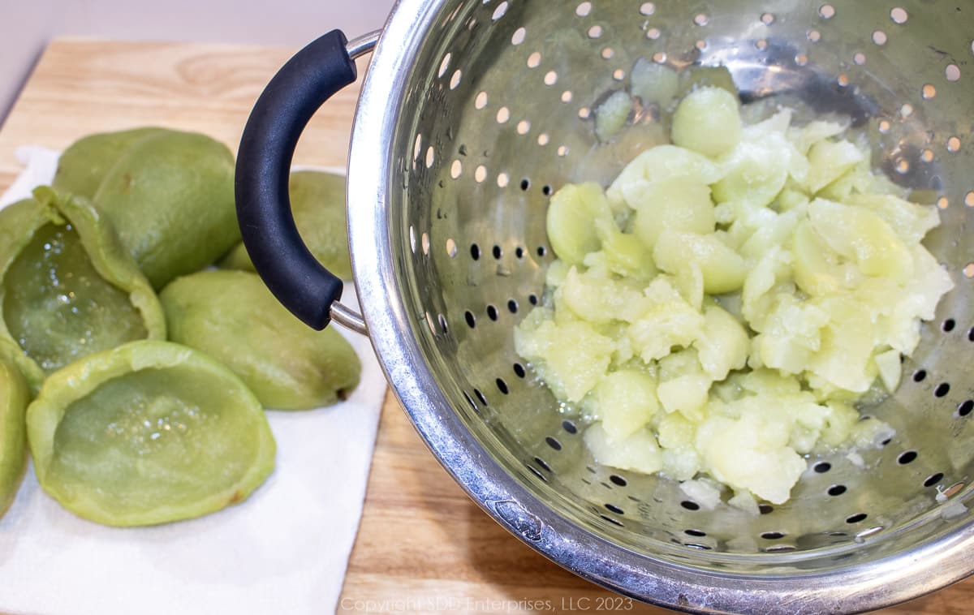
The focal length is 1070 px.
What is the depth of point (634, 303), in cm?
42.5
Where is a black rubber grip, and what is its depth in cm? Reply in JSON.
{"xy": [273, 176], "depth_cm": 35.9}
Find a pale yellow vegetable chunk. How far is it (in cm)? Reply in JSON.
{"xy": [661, 171], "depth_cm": 45.8}
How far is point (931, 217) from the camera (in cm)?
44.5
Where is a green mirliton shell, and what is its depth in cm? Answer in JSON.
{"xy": [148, 436], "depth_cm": 44.4}
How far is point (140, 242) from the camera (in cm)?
46.4
